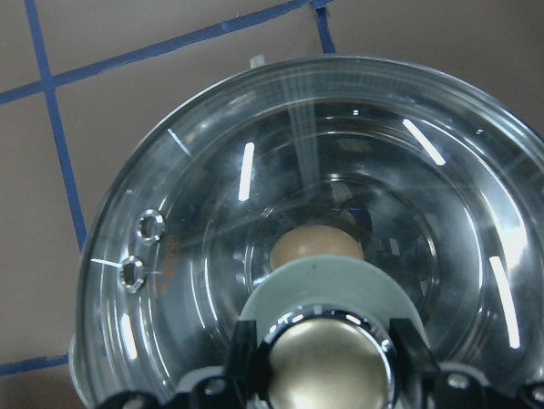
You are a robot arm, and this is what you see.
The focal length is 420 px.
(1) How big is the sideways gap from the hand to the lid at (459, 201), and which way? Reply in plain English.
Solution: The side-to-side move that centers the gripper on the lid at (459, 201) is 7.6 cm to the right.
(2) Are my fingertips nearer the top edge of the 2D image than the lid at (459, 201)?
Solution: No.
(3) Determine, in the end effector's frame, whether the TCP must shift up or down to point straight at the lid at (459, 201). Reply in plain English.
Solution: To aim directly at the lid at (459, 201), the end effector must shift, in its own frame, up.
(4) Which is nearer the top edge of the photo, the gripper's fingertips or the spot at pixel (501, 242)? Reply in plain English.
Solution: The spot at pixel (501, 242) is closer to the top edge than the gripper's fingertips.
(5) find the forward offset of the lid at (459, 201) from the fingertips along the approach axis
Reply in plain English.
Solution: The approach-axis offset between the TCP and the lid at (459, 201) is 6.5 cm.
